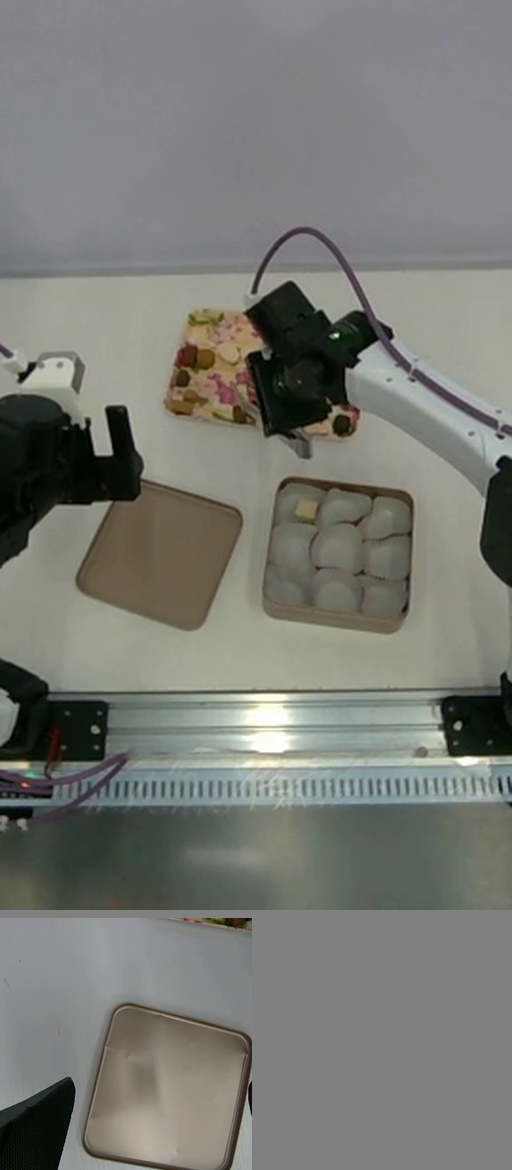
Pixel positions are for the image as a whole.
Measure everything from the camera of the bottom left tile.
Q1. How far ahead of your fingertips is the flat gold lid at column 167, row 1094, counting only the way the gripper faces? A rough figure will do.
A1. Counting only the direction the gripper points, the flat gold lid at column 167, row 1094 is ahead of the jaw tips by 0.10 meters.

